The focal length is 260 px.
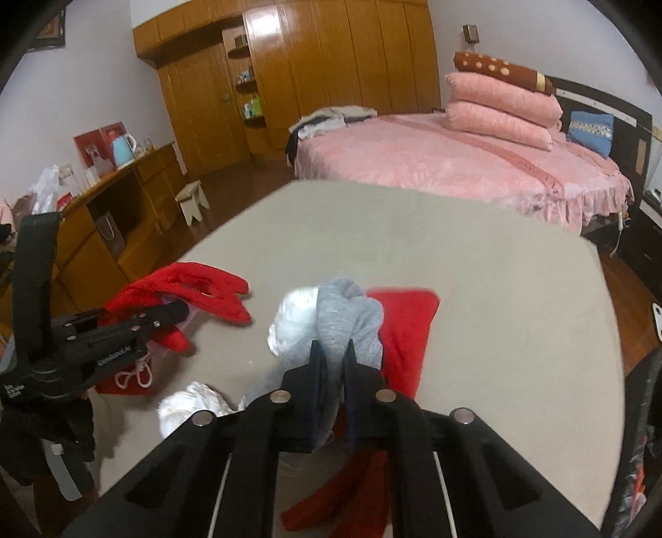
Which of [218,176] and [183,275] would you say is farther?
[218,176]

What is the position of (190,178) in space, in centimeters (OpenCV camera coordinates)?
(-205.0, -152.6, 310.3)

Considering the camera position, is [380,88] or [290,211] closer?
[290,211]

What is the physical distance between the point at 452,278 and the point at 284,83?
10.075 feet

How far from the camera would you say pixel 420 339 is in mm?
171

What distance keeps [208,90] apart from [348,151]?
3126 mm

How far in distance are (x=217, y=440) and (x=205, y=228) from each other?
1.943 meters

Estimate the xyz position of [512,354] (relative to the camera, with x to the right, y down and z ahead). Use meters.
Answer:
(0.143, 0.056, 0.158)

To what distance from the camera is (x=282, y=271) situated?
11.02 inches

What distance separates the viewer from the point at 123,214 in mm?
1300

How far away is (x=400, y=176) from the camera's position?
1.866 ft

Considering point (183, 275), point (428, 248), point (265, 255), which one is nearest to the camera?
point (183, 275)

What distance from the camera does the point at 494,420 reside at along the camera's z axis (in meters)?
0.126

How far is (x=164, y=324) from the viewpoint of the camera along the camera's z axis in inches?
6.52

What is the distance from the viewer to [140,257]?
1136mm

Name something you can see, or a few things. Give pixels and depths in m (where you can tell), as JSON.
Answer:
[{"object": "white wad", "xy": [294, 319]}, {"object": "tall wooden wardrobe wall", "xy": [331, 62]}, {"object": "grey cloth", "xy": [348, 319], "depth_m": 0.133}]

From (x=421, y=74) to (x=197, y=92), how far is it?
297.5 centimetres

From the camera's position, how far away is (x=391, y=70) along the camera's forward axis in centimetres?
228.9
